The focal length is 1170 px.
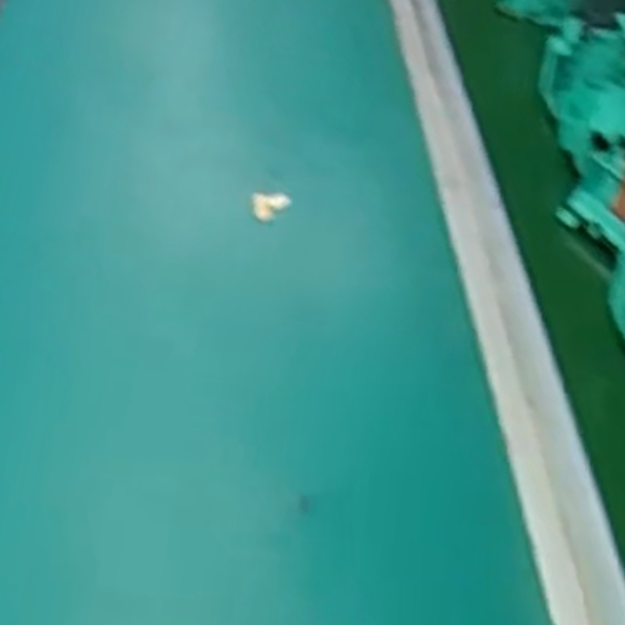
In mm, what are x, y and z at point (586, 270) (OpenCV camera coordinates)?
(163, -25, 691)

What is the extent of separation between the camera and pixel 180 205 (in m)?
0.70

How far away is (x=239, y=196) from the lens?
0.69 metres

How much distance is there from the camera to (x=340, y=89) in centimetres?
82.1

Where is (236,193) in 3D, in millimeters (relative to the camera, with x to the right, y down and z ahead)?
(-45, -72, 695)

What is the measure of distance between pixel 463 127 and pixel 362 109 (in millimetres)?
72

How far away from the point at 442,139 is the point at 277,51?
0.17 metres

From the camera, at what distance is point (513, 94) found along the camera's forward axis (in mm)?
916

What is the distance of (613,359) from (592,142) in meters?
0.16

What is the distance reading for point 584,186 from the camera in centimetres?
71.0

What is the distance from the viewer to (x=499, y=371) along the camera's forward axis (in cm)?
59.3

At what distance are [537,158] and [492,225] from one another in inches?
7.01

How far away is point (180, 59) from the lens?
886 mm

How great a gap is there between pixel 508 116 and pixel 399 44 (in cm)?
10.7

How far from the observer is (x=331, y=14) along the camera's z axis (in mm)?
954

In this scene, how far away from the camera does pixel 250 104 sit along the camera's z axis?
0.78m

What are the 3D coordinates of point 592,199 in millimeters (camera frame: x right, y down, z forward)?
(170, -68, 697)
